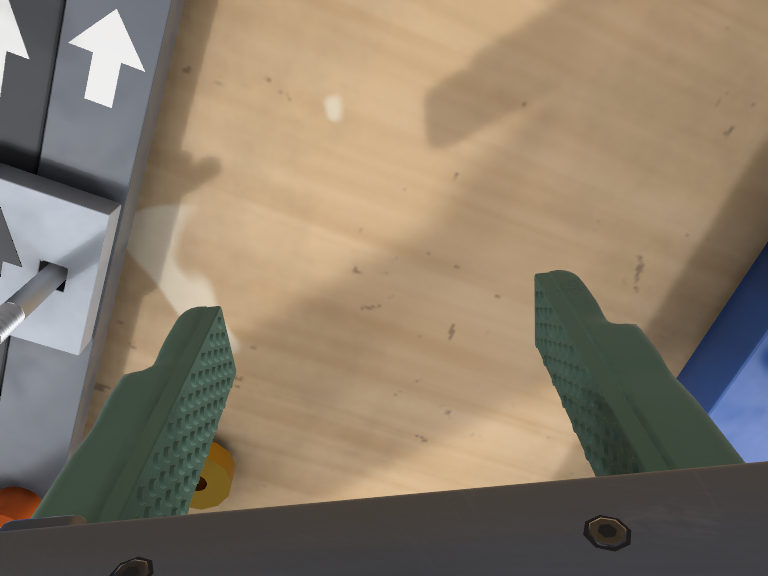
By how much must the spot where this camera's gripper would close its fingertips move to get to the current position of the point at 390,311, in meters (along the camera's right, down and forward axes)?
(0.004, 0.001, 0.103)

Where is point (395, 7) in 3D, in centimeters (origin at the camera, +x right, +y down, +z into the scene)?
(0.4, -9.4, 21.9)

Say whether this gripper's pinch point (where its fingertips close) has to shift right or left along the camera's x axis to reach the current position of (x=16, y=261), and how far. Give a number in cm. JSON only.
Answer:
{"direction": "left", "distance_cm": 12.4}

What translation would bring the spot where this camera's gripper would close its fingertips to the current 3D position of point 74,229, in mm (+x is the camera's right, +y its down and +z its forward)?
(-102, -28, 52)

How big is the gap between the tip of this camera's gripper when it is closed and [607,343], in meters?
0.059

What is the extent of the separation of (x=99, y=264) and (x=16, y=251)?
2.7 cm

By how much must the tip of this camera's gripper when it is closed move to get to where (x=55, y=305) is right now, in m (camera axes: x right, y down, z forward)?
(-0.114, -0.003, 0.064)

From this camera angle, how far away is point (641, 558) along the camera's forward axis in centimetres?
6.4

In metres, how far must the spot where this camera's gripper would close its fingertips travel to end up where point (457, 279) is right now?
0.103

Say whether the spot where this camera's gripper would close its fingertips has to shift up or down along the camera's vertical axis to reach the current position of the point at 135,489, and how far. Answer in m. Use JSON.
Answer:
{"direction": "down", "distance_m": 0.023}

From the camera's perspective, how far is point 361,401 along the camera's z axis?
0.937 feet

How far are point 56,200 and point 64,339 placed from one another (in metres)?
0.052

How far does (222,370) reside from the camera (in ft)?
0.504

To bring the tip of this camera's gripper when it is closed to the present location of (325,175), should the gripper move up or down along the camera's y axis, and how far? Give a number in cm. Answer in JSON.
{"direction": "up", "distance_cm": 5.1}

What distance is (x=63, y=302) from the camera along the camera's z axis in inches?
8.93

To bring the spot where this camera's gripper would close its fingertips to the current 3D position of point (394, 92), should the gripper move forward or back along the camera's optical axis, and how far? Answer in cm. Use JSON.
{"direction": "forward", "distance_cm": 6.7}

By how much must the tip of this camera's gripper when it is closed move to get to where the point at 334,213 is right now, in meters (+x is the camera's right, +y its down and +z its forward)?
(-0.018, -0.038, 0.085)

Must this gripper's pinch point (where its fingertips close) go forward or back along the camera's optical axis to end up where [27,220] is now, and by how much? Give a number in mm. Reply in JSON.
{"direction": "forward", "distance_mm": 50}

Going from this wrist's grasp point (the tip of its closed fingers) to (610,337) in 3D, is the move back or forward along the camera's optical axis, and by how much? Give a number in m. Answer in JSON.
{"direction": "back", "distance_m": 0.038}

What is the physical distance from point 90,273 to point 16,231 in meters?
0.026
